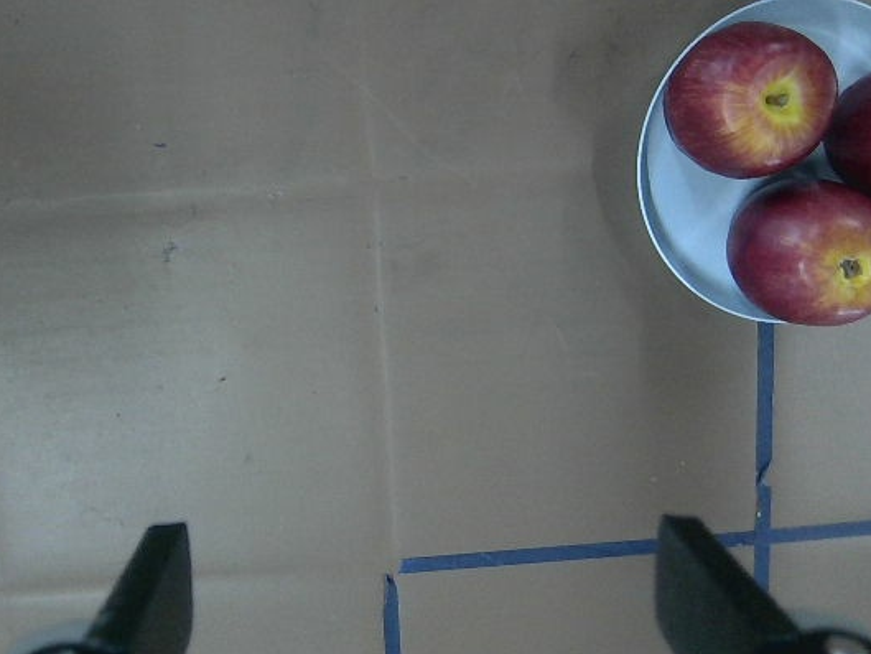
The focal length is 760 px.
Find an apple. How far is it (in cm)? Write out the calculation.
Location: (751, 93)
Edge pixels: (689, 49), (812, 148)
Apparent span = √((812 - 689)² + (148 - 49)²) = 158 px
Physical span ≈ 7.8 cm
Depth = focal length · physical span / apparent span = 760 · 7.8 / 158 = 37.5 cm
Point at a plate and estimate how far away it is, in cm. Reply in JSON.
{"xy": [690, 203], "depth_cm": 44.2}
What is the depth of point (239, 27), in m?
0.427
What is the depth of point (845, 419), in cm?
47.0
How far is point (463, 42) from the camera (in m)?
0.431
